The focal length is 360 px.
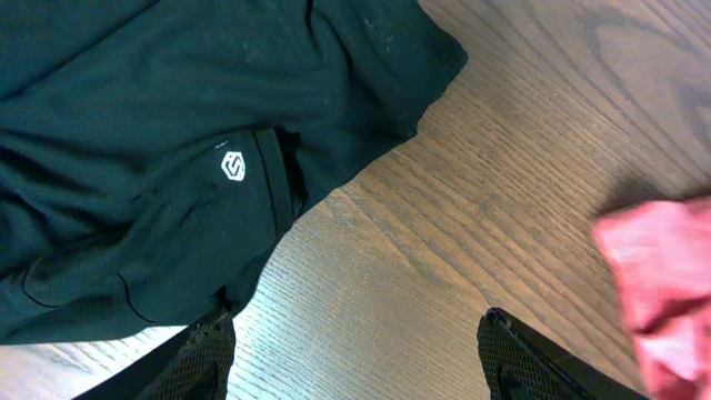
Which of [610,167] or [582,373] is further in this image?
[610,167]

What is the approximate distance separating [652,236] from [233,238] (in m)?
0.326

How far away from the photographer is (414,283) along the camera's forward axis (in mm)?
278

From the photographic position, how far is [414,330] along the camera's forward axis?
0.278 metres

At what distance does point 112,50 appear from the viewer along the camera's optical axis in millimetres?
249

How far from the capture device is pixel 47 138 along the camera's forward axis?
24.3 centimetres

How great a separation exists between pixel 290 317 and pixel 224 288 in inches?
2.06

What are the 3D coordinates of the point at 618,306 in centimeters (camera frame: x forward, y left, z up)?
(29.8, -21.6, -8.8)

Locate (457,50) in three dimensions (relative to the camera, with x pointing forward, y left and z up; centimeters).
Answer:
(27.4, -7.5, 11.4)

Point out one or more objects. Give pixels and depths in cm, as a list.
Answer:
- shirt (667, 277): 29.7 cm

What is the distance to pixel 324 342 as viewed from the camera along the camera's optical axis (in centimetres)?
27.0

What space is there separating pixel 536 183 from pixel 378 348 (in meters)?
0.181

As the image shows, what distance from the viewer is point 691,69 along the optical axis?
12.10 inches

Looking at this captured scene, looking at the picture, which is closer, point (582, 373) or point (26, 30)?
point (582, 373)

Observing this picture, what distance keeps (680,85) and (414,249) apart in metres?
0.271

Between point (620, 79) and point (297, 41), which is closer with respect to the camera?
point (297, 41)

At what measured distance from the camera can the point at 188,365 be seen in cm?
7.2

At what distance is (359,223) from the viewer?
27.3 centimetres
